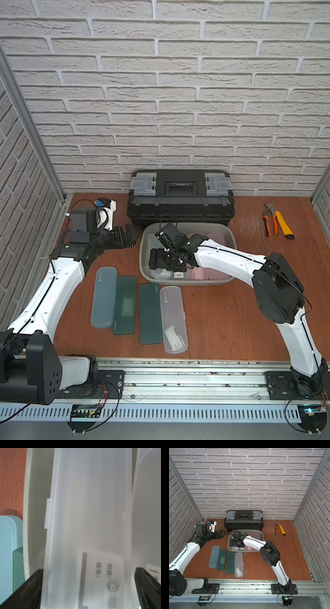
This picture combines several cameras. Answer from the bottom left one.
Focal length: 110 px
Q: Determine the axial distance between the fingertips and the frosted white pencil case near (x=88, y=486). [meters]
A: 0.035 m
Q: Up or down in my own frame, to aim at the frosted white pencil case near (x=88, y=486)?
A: Up
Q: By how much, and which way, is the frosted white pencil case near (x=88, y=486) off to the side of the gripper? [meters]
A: Left by 0.004 m
